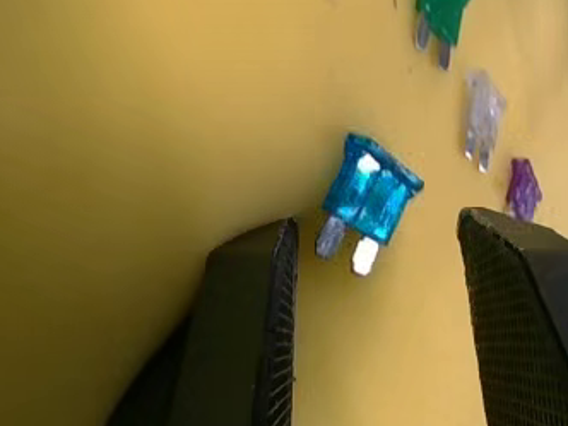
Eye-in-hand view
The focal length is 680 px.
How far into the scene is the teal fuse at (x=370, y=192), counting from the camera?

Roughly 10.4 cm.

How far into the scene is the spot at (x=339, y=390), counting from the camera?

Roughly 10.3 cm.

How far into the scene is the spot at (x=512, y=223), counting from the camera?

Roughly 8.6 cm.

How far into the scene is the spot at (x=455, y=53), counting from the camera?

Roughly 14.7 cm.

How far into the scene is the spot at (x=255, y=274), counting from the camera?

Roughly 7.6 cm.

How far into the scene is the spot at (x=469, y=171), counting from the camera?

Roughly 15.3 cm.

